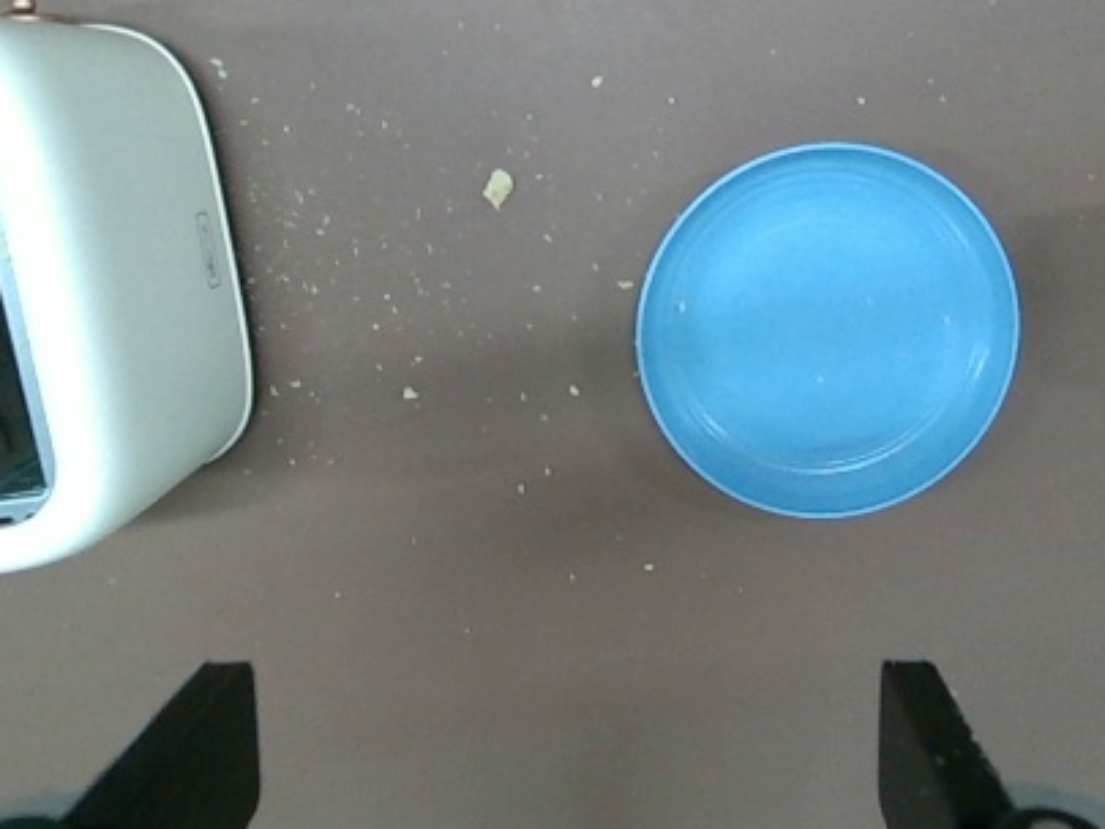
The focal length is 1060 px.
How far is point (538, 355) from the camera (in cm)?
57.0
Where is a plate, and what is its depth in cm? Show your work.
Pixel: (828, 314)
Opposite edges: (693, 466), (965, 194)
Span in pixels = √((965 − 693)² + (466 − 194)²) = 385 px
Physical span ≈ 19.9 cm
Distance from the camera = focal length × physical span / span in pixels = 1060 × 19.9 / 385 = 54.8 cm
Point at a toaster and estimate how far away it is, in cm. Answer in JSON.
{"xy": [4, 328], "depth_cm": 43.3}
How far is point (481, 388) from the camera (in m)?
0.572
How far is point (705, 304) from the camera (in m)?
0.559
